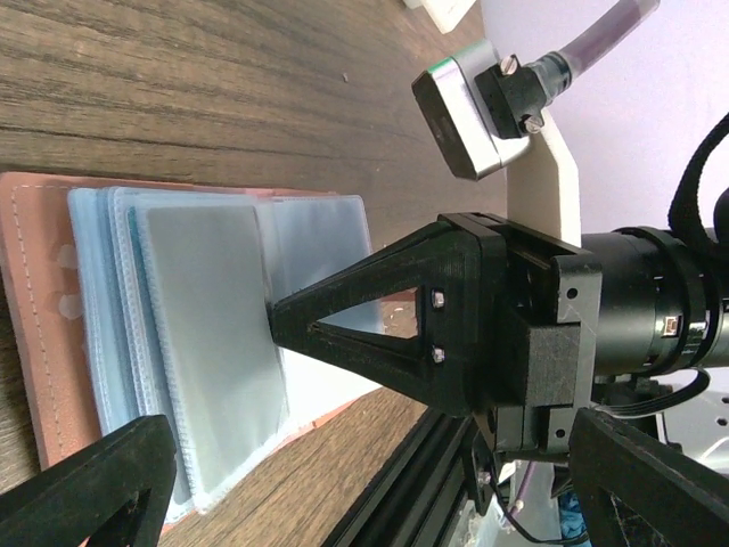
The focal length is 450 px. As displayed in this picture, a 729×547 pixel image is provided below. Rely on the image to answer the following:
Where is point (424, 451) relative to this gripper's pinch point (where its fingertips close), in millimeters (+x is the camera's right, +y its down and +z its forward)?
(38, 87, 215)

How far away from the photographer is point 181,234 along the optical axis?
136mm

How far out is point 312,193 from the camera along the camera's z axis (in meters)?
0.22

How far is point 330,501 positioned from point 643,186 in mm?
619

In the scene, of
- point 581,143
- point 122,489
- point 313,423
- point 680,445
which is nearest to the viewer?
point 122,489

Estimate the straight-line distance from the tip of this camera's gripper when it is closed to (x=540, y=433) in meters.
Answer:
0.07

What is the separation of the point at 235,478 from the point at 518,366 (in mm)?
98

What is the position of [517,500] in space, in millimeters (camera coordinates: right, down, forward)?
(160, 241, 477)

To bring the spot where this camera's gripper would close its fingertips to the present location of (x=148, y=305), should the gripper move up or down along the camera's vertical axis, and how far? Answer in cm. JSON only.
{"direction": "up", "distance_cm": 2.7}

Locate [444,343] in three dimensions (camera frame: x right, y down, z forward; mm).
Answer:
(26, 23, 155)

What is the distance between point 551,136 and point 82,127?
0.463 ft

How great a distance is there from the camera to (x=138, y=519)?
0.267 ft

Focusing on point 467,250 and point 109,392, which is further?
point 467,250

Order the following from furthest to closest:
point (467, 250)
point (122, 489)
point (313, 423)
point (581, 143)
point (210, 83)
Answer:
point (581, 143) > point (313, 423) > point (210, 83) > point (467, 250) > point (122, 489)

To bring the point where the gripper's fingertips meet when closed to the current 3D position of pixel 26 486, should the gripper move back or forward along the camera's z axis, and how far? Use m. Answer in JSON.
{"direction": "back", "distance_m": 0.032}

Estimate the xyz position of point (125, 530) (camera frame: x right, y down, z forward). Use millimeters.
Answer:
(-44, 46, 80)

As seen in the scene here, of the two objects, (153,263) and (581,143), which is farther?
(581,143)

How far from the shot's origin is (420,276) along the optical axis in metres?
0.15

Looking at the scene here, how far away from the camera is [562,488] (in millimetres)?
702

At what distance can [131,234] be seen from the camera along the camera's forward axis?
121 mm

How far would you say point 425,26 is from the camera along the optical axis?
40.0cm

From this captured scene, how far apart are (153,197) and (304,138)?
107 millimetres

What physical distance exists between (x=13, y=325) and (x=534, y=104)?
152 millimetres

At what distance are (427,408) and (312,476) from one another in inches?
5.51

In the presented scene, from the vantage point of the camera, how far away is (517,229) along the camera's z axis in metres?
0.16

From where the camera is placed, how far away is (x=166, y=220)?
132mm
